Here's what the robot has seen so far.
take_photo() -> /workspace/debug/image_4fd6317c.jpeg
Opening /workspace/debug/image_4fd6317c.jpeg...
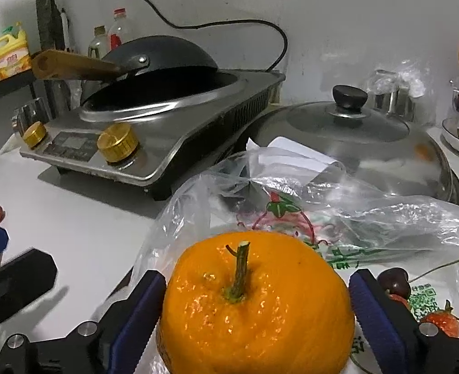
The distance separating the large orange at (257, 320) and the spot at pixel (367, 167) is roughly 21.5 cm.
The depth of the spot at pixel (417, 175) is 24.1 cm.
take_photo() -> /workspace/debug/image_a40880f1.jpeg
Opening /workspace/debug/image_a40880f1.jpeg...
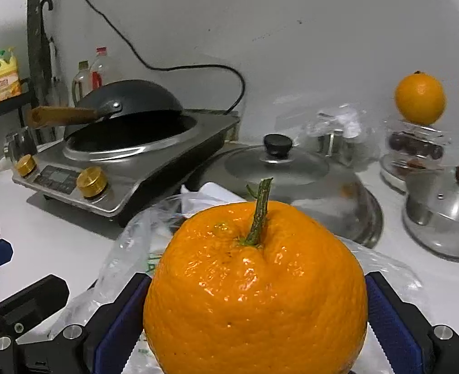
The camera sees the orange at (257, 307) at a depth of 7.1 cm.
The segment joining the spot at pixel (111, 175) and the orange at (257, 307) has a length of 33.5 cm.
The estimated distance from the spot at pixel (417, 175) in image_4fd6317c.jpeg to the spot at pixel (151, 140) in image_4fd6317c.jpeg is 27.3 cm.
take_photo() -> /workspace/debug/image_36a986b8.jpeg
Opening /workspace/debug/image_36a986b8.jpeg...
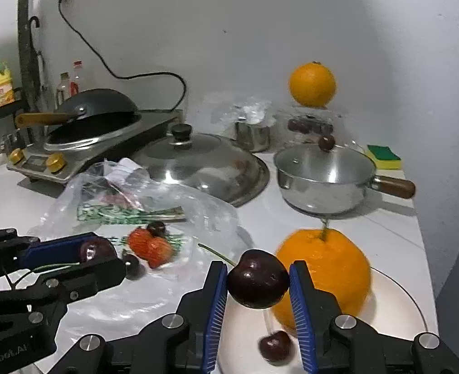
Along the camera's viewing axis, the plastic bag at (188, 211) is 34.6 cm out.
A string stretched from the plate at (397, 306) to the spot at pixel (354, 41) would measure 57.2 cm.
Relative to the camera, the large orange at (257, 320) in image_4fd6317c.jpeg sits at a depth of 8.5 cm.
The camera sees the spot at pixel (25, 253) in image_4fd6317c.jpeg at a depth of 8.7 cm.
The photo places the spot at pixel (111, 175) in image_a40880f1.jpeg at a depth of 35.7 cm.
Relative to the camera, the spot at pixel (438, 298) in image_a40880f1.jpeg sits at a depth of 22.1 cm.
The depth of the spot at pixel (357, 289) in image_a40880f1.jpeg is 8.4 cm.
